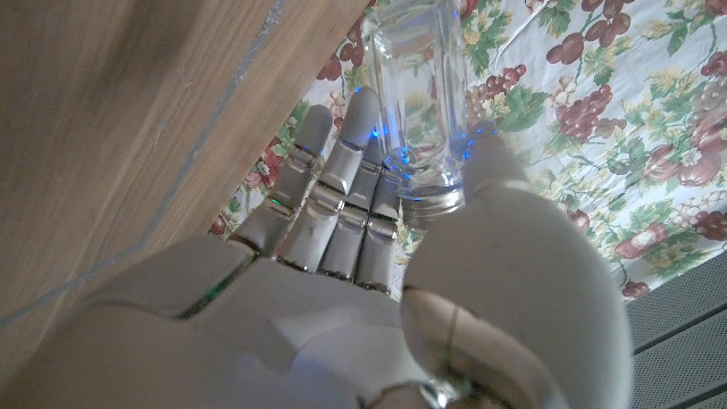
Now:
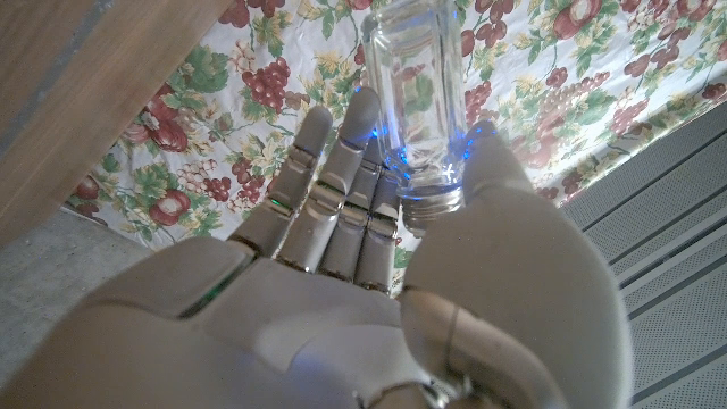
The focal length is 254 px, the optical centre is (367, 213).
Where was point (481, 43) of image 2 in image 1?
[593, 44]
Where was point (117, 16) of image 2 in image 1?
[246, 85]
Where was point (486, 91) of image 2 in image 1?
[605, 97]
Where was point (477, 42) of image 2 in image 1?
[588, 44]
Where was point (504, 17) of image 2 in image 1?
[626, 8]
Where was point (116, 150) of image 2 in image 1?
[239, 194]
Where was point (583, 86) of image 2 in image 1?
out of view
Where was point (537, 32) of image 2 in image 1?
[680, 13]
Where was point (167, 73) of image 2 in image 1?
[277, 127]
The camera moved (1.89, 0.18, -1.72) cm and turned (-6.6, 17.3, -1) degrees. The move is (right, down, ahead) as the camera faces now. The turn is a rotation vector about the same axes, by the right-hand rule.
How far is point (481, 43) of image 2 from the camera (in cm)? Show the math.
Match in image 1: (593, 44)
Lens distortion: small, but non-square pixels can throw off triangulation
Depth ~ 50.1 cm
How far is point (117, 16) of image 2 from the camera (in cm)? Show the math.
Match in image 1: (246, 85)
Lens distortion: small, but non-square pixels can throw off triangulation
Depth ~ 23.5 cm
